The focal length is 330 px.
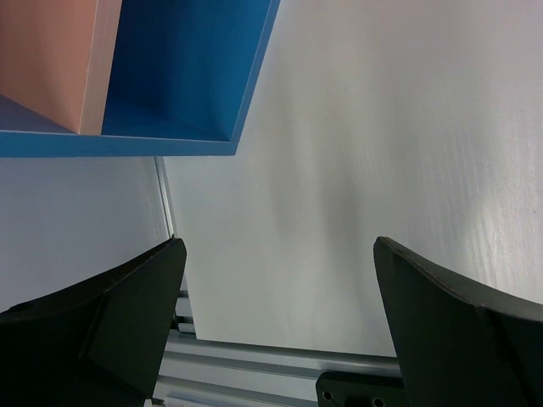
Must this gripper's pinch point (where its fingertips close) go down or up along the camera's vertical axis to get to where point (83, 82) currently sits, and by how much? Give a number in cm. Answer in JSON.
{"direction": "up", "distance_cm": 7.5}

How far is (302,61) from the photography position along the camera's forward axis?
24.7 cm

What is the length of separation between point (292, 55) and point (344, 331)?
0.715ft

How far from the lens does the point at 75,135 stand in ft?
0.510

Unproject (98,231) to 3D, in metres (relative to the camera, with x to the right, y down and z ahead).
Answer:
(-0.181, 0.028, 0.336)

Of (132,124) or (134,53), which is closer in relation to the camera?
(132,124)

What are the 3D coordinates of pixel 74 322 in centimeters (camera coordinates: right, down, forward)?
(-4.4, 2.6, 7.1)

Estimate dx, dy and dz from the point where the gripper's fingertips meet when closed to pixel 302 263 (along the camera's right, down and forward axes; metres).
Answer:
(0.021, 0.029, 0.120)

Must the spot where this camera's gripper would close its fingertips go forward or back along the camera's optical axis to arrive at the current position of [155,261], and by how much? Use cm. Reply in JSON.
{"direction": "back", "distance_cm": 3.3}

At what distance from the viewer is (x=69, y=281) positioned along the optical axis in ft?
1.009

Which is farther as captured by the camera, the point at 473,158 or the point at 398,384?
the point at 398,384

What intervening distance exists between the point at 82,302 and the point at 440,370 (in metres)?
0.093

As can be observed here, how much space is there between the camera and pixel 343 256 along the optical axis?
0.830 ft

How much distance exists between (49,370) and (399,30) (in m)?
0.244

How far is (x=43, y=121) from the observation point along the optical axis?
0.157 m

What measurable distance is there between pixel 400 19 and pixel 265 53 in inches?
3.95

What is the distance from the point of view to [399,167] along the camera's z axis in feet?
0.743

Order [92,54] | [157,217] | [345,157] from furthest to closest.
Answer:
1. [157,217]
2. [345,157]
3. [92,54]

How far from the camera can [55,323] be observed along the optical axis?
0.065 metres

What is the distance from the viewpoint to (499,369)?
2.52 inches

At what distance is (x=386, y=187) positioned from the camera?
0.761 feet

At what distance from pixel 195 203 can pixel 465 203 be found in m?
0.221

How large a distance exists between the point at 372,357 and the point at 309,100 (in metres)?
0.202

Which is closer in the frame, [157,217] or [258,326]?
[258,326]

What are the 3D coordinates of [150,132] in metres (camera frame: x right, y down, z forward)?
(-0.080, -0.046, 0.211)

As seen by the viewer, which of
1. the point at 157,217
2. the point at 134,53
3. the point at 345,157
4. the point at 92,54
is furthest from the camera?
the point at 157,217

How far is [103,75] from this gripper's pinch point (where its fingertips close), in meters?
0.115
